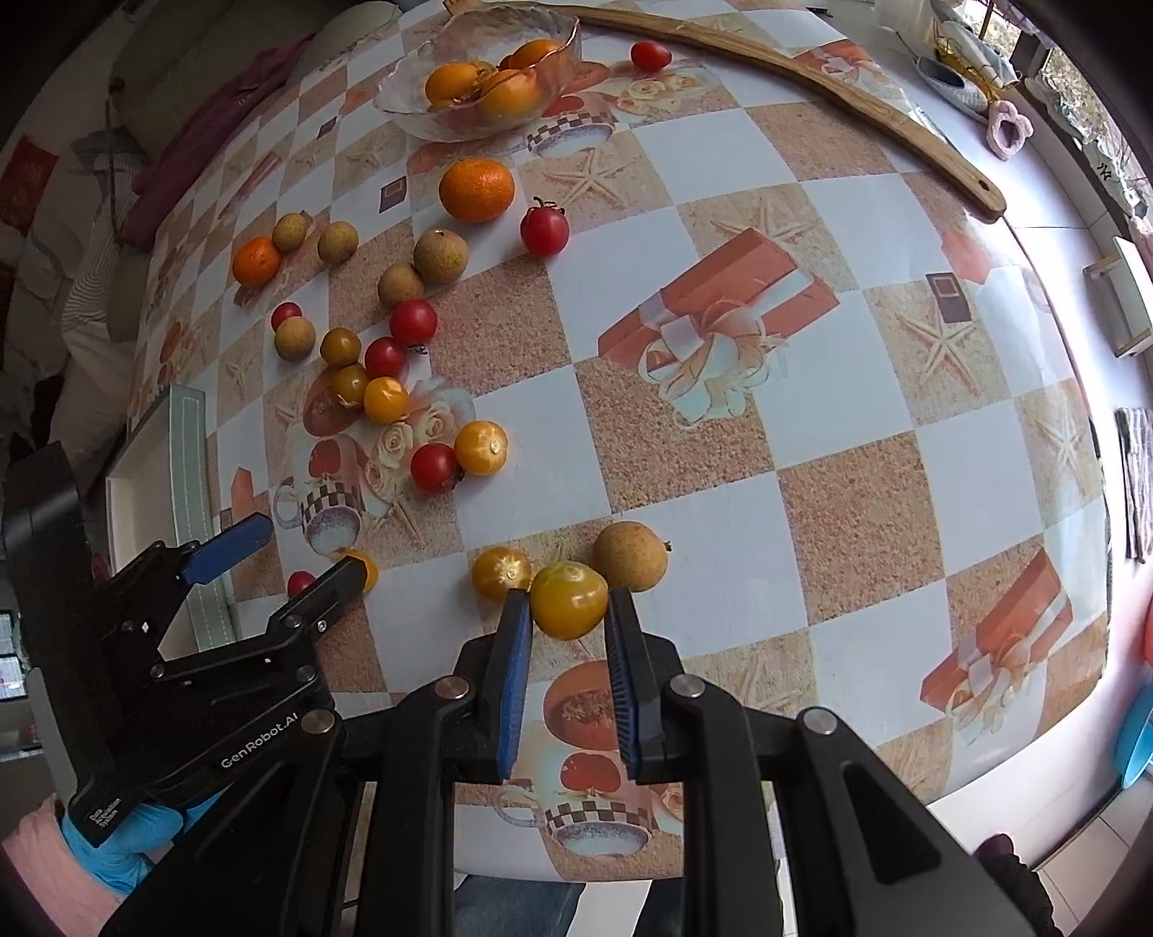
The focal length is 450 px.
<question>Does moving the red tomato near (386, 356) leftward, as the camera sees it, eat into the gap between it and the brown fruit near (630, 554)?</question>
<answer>No</answer>
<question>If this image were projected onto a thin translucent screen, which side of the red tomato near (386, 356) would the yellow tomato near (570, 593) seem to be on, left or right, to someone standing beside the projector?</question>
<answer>Right</answer>
